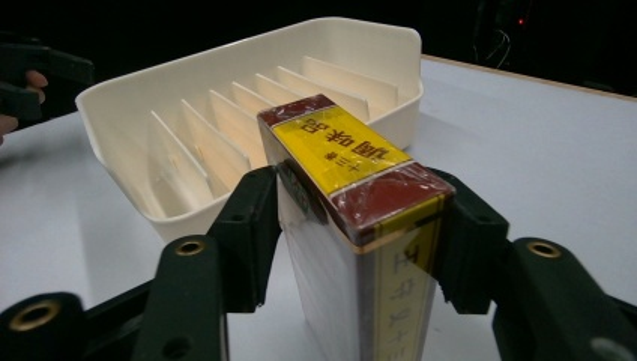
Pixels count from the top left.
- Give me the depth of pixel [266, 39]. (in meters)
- around 0.301 meters
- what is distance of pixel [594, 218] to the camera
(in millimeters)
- around 207 millimeters
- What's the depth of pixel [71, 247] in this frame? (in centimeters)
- around 24.3 centimeters
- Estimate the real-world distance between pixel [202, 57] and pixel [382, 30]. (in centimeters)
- around 15.5 centimeters
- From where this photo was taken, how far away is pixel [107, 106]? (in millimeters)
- around 245 millimeters
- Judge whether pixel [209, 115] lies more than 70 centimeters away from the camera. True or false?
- false
